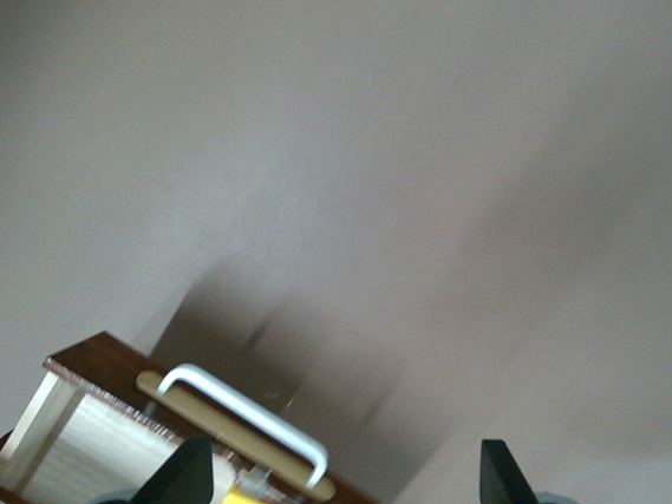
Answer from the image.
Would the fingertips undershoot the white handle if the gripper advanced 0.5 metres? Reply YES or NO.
NO
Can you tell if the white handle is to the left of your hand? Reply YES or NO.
YES
